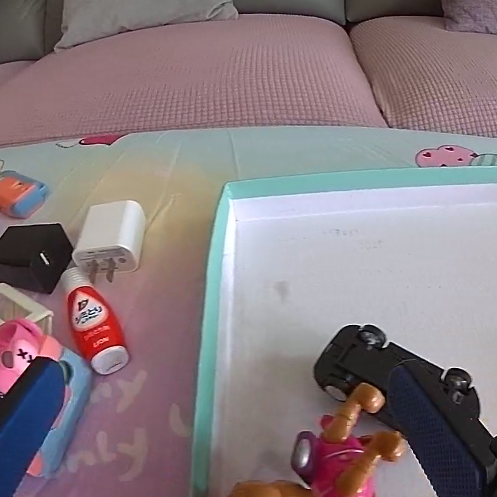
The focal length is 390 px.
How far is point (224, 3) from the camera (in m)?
0.679
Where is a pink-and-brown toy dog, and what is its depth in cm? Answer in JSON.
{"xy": [304, 489], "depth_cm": 11.4}
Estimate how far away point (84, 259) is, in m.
0.240
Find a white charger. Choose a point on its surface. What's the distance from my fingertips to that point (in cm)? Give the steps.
Where the fingertips would meet: pixel (225, 353), depth ≈ 12.9 cm
White charger: pixel (107, 239), depth ≈ 23.6 cm
Ahead = object depth − fingertip depth = 23.6 − 12.9 = 10.7 cm
Right of the fingertips ≈ -7.3 cm
Down from the fingertips ≈ -4.1 cm
Total distance = √(ahead² + right² + down²) = √(10.7² + (-7.3)² + (-4.1)²) = 13.6 cm
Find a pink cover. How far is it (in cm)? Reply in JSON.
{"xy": [215, 78], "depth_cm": 46.3}
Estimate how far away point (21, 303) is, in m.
0.208
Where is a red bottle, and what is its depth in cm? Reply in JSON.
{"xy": [92, 325], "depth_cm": 19.8}
